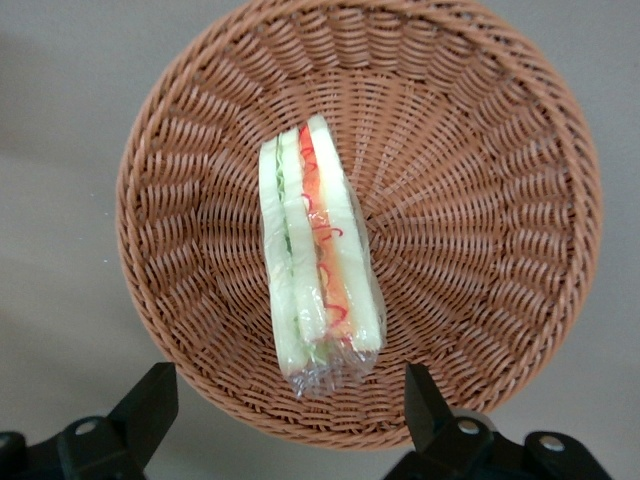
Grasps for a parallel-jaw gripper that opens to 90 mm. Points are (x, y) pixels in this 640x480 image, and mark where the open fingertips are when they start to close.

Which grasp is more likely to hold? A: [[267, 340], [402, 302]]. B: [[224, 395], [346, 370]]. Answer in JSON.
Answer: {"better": "A", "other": "finger_hits_object"}

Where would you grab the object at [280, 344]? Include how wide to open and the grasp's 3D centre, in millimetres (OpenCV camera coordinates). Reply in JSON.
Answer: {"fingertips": [[261, 292], [379, 254]], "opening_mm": 64, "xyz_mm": [-2, 14, 196]}

